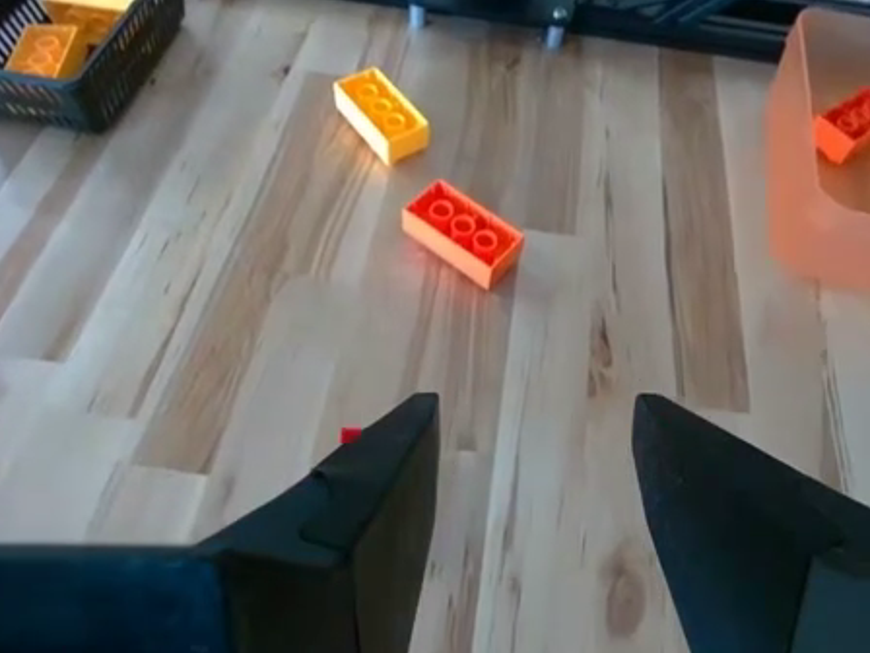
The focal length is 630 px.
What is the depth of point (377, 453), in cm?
8.0
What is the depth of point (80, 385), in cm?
31.5
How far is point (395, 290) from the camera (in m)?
0.360
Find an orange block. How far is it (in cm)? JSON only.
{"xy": [453, 224], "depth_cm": 36.0}
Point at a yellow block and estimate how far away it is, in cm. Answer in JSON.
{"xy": [90, 8], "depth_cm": 42.8}
